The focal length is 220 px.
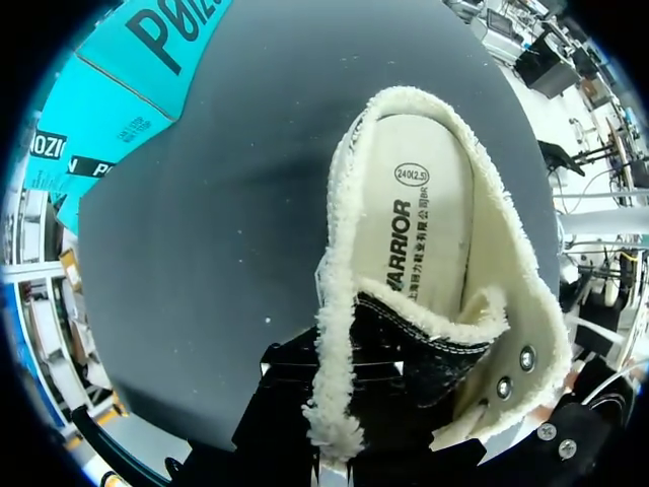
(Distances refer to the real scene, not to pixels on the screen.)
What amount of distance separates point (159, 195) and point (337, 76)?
0.18 meters

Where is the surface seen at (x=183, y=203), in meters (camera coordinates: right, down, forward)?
(-0.118, -0.037, 0.140)

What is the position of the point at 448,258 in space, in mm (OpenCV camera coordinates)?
(65, 5, 105)

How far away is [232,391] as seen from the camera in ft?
0.47

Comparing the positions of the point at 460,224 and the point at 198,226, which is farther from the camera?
the point at 198,226

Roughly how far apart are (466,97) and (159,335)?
36.9cm

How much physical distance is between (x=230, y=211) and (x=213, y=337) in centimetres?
9.9

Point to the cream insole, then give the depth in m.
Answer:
(421,224), 0.106 m

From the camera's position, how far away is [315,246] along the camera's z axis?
0.455 ft

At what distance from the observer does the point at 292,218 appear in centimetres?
13.9

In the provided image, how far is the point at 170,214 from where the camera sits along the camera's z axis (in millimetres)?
140

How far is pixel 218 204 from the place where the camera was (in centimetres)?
13.9

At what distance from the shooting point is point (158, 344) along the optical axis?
143mm

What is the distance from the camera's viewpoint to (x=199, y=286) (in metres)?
0.14

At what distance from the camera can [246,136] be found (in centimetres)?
13.8

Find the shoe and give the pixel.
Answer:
(456,305)

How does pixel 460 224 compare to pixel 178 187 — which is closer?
pixel 460 224

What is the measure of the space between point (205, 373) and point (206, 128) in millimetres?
213
